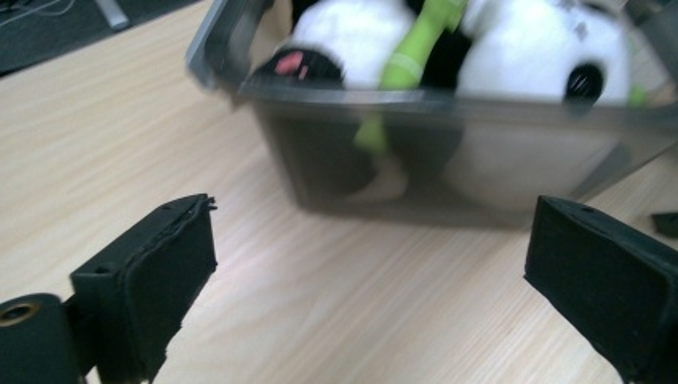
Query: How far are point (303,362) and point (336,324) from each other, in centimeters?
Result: 2.9
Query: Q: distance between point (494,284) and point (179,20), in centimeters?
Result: 41.4
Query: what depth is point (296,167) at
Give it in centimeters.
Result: 19.8
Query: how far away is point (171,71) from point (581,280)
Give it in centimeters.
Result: 37.2
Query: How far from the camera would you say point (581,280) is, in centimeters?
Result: 7.7
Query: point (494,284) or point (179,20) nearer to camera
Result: point (494,284)
